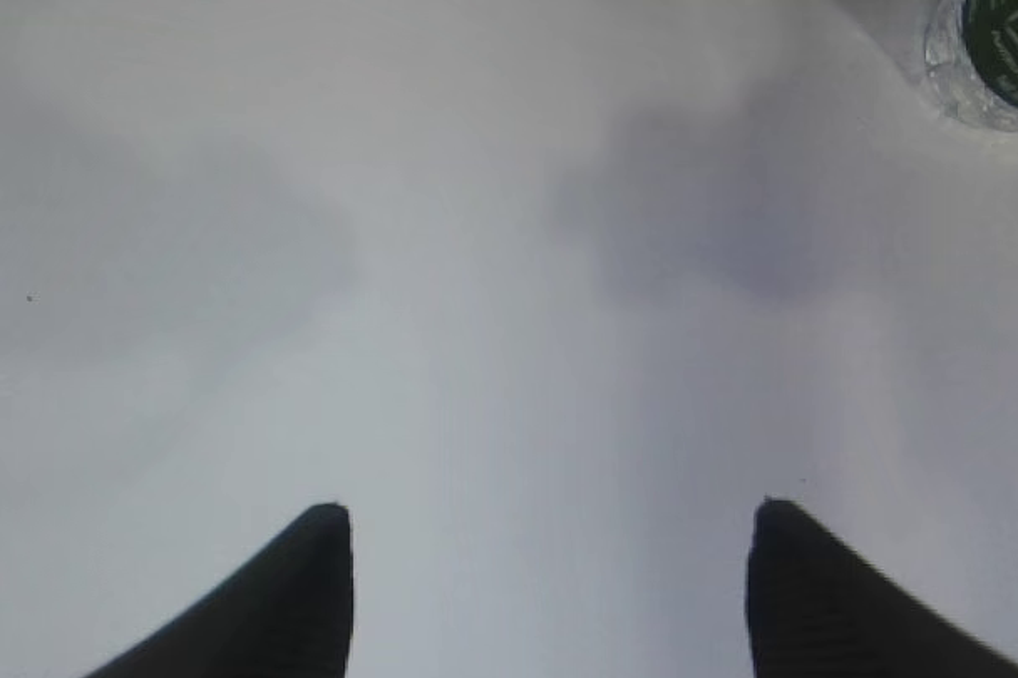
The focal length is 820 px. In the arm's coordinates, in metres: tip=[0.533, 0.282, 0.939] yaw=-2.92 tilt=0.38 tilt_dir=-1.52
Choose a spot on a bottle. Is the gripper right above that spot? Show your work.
Bottle: pixel (998, 35)
Where the gripper would land: (510, 441)
Offset right in the picture ≈ 0.144 m
Offset up in the picture ≈ 0.128 m
Picture right, in the arm's axes = (cos(yaw), sin(yaw)) = (cos(-2.92), sin(-2.92)) = (-0.976, -0.220)
Picture up, in the arm's axes = (-sin(yaw), cos(yaw)) = (0.220, -0.976)
Move = offset right × picture right + offset up × picture up = 0.144 × (-0.976, -0.220) + 0.128 × (0.220, -0.976) = (-0.112, -0.157) m
New position = tip + move = (0.533, 0.282) + (-0.112, -0.157) = (0.421, 0.125) m
Length of the move = √((-0.112)² + (-0.157)²) = 0.193 m
Lined up (within 0.02 m)? 0.193 ≥ 0.02, so no
